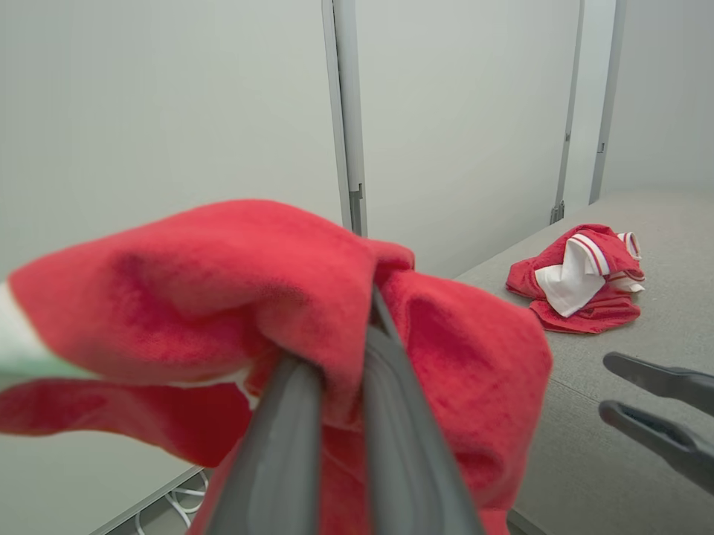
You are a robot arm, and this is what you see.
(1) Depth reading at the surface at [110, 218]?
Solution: 0.481 metres
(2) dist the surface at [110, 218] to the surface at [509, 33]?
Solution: 1.061 metres
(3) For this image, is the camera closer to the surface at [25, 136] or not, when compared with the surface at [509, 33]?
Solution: Yes
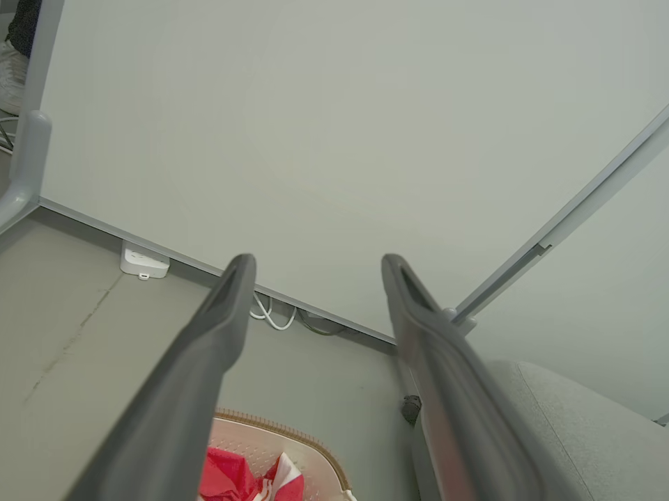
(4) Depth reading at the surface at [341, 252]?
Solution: 0.751 metres
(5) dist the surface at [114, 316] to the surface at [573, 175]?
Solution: 0.939 metres
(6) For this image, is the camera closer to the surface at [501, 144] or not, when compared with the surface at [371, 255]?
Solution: Yes
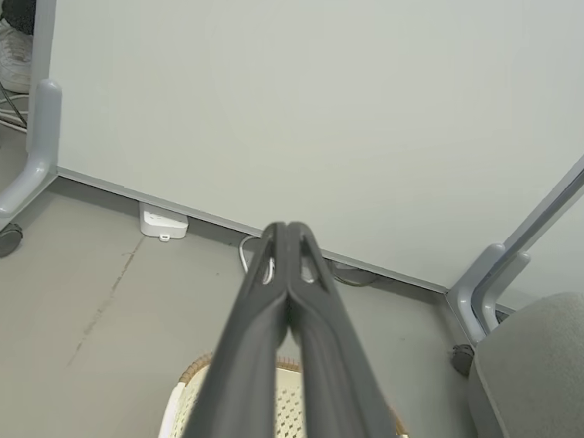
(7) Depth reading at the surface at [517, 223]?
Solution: 0.811 metres
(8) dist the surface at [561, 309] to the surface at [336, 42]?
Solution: 0.553 metres
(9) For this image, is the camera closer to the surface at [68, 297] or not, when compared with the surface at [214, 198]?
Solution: Yes
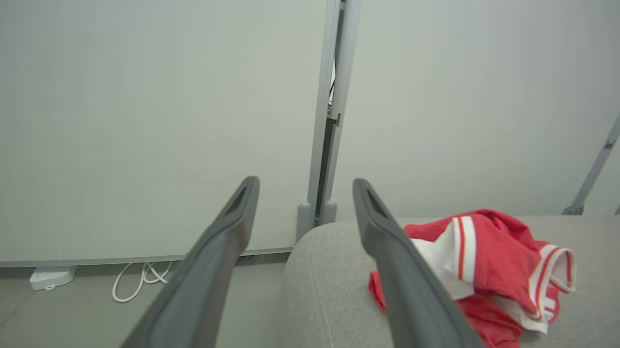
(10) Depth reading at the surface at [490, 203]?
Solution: 0.858 metres
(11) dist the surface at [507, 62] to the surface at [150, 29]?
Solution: 0.889 metres
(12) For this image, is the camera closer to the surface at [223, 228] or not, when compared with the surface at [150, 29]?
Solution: Yes
